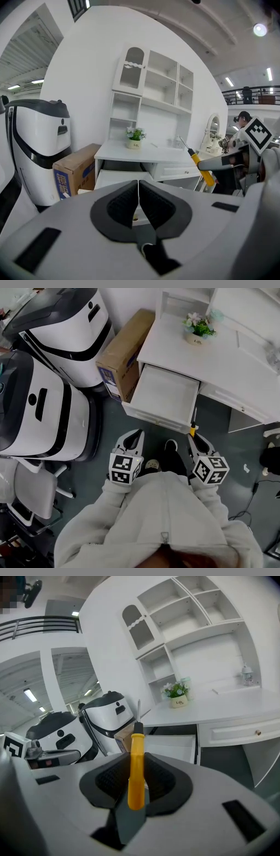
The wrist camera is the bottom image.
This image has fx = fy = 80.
Which is closer to the camera if you compare the screwdriver at pixel (136, 767) and pixel (74, 684)?
A) pixel (74, 684)
B) the screwdriver at pixel (136, 767)
Answer:
B
Estimate, in the real 3D scene, the distance from the screwdriver at pixel (136, 767) to pixel (75, 690).
A) 584.3 cm
B) 880.5 cm
C) 387.8 cm
D) 257.4 cm
Answer:
A
Does pixel (212, 724) appear closer to the camera than pixel (201, 691) in this picture?
A) No
B) Yes
Answer:
B
Which object lies further away from the lens, pixel (175, 730) or pixel (101, 646)?
A) pixel (101, 646)
B) pixel (175, 730)
Answer:
A
For this image, is the camera closer to pixel (164, 701) or not, when compared with pixel (75, 690)?
A) No
B) Yes
Answer:
B
I'd like to know the distance between pixel (175, 730) and pixel (212, 724).
A) 66.4 cm
B) 39.2 cm
Answer:
B
